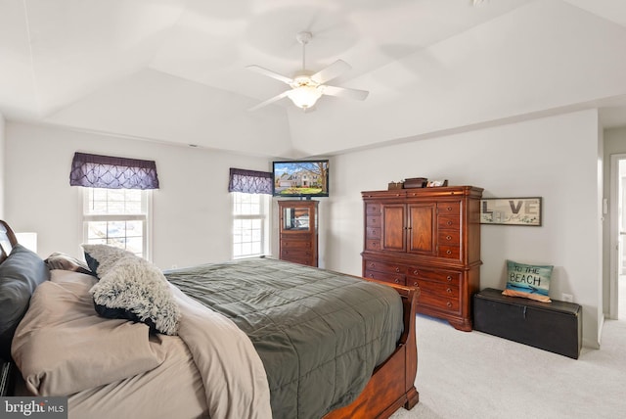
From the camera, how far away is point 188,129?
405cm

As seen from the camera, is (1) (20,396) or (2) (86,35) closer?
(1) (20,396)

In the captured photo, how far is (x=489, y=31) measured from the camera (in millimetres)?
2609

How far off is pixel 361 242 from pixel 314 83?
10.1 ft

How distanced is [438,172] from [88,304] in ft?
13.2

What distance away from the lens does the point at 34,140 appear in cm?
334

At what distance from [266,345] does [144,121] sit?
350cm

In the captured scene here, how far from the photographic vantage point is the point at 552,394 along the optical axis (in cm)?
217

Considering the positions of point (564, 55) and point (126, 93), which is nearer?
point (564, 55)

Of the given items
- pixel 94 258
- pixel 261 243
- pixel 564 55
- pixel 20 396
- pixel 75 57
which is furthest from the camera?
pixel 261 243

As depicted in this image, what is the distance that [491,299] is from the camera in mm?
3172

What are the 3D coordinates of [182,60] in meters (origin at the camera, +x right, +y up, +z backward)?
(-1.40, 1.60, -3.13)

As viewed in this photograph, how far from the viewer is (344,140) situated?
15.3 feet

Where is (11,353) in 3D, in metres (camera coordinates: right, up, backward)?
(-0.94, -0.45, -0.91)

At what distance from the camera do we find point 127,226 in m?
4.10

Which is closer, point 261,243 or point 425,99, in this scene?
point 425,99

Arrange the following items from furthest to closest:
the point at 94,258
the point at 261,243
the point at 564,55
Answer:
the point at 261,243
the point at 564,55
the point at 94,258

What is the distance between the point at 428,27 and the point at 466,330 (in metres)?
3.13

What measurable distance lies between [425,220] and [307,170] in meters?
2.32

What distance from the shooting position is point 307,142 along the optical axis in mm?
5117

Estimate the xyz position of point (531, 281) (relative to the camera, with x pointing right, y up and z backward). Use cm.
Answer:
(238, -78, -318)

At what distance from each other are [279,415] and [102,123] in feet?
12.2

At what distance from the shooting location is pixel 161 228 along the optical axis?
168 inches
